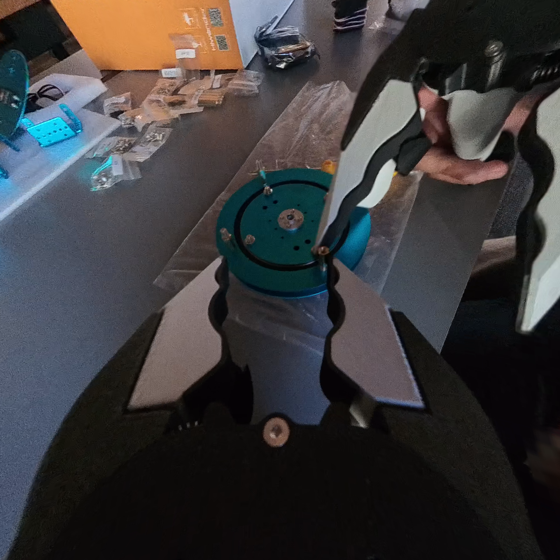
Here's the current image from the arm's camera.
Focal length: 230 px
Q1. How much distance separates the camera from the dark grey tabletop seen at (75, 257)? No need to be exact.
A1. 23 cm

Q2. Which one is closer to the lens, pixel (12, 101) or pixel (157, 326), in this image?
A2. pixel (157, 326)

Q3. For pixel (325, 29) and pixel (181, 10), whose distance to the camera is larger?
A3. pixel (325, 29)

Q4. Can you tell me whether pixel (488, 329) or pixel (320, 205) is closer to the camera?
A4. pixel (320, 205)

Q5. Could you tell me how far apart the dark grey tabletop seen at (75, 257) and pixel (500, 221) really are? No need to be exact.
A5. 144 cm

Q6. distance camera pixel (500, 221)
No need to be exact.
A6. 103 cm

